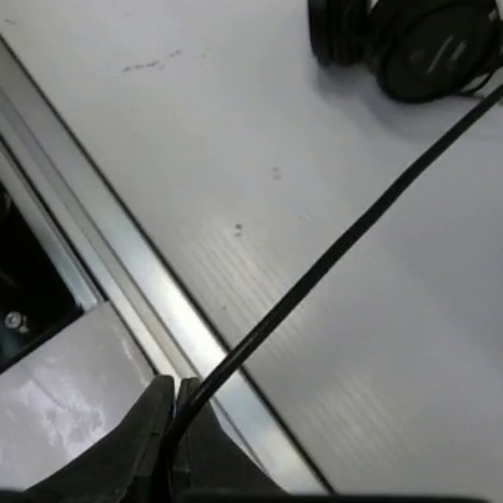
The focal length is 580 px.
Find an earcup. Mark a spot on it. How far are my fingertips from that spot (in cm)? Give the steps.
Where the fingertips would meet: pixel (176, 391), depth ≈ 14.9 cm
Earcup: pixel (434, 25), depth ≈ 29.0 cm
Ahead = object depth - fingertip depth = 29.0 - 14.9 = 14.1 cm
Right of the fingertips ≈ 12.4 cm
Down from the fingertips ≈ -16.6 cm
Total distance = sqrt(ahead^2 + right^2 + down^2) = sqrt(14.1^2 + 12.4^2 + (-16.6)^2) = 25.1 cm
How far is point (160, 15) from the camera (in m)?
0.401
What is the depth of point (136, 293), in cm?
34.2
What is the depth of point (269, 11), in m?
0.383
